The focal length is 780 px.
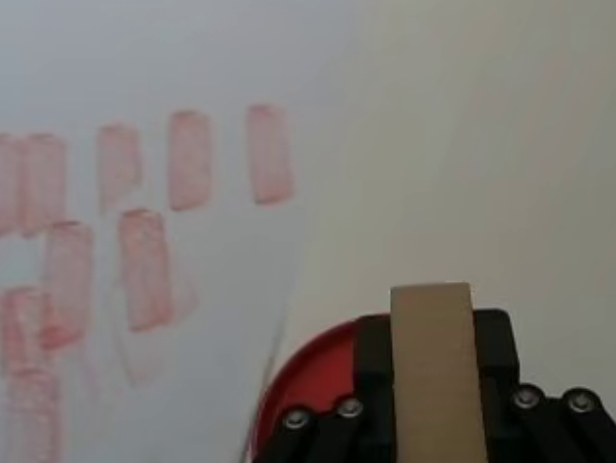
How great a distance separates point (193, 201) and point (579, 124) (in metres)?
0.128

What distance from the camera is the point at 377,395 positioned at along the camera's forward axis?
162 mm

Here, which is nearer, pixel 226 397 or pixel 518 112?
pixel 226 397

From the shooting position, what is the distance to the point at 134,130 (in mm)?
265

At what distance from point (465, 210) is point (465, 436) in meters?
0.096

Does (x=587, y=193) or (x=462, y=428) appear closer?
(x=462, y=428)

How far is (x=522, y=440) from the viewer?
151 millimetres

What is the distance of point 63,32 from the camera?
29.3 centimetres

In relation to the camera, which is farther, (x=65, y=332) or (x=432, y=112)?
(x=432, y=112)

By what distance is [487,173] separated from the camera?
242mm

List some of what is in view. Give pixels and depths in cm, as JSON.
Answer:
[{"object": "stamp", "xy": [434, 391], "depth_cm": 15.9}]

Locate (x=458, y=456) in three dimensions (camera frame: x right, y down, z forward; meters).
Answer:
(0.029, 0.043, 0.153)

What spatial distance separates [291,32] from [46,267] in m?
0.118

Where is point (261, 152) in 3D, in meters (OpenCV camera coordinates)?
(-0.015, -0.026, 0.255)

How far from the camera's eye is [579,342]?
21.0cm

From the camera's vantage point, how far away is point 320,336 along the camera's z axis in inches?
7.95

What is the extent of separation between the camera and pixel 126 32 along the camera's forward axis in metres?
0.291

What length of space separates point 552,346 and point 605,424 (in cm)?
6.4
